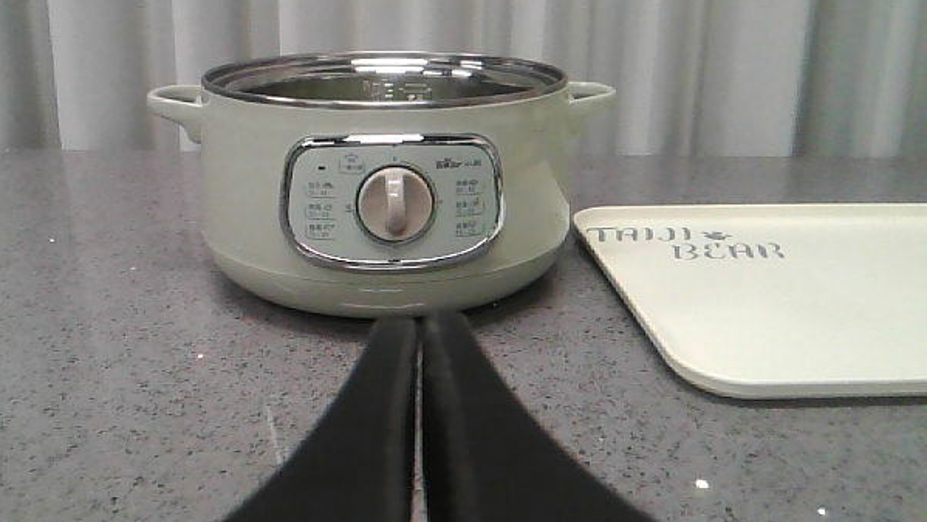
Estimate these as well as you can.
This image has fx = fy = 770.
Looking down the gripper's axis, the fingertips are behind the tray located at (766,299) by 30.6cm.
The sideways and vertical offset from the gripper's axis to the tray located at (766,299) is 22.0cm right and 17.4cm down.
